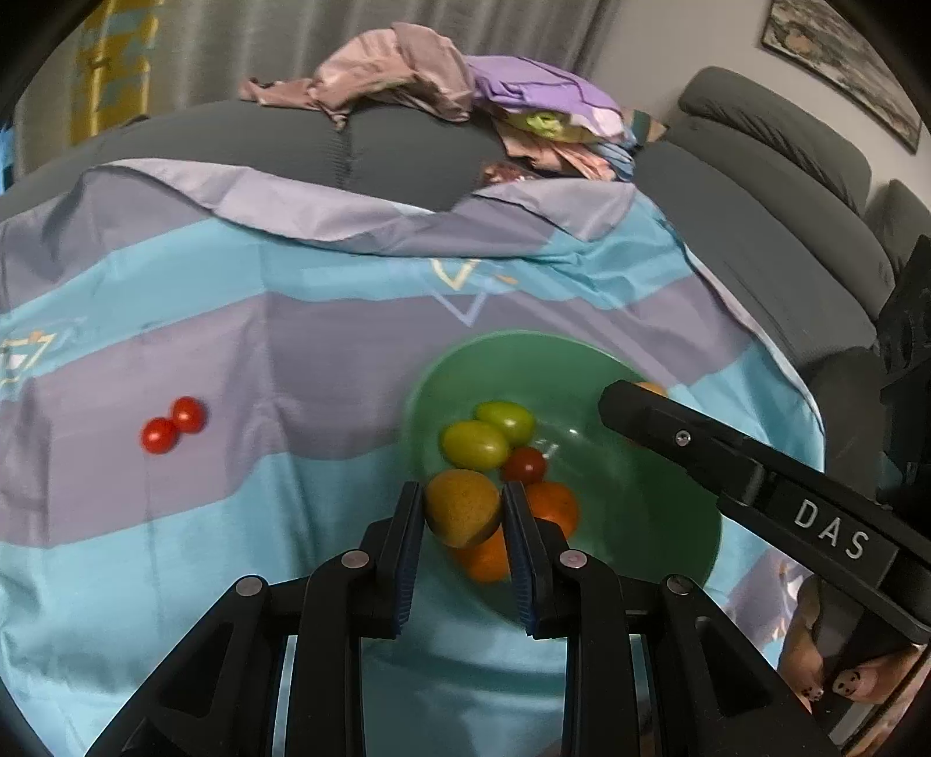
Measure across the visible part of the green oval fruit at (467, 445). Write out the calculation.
True size: about 4.6 cm
Opposite edges: (440, 445), (508, 445)
Apparent size = 508 - 440 = 68 px
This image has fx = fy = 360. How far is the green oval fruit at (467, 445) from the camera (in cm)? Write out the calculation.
Depth = focal length * true size / apparent size = 360 * 4.6 / 68 = 24.4 cm
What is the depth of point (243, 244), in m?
0.376
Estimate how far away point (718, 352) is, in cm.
47.8
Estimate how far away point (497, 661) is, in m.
0.165
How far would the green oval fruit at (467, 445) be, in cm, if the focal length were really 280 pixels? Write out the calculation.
Depth = focal length * true size / apparent size = 280 * 4.6 / 68 = 18.9 cm
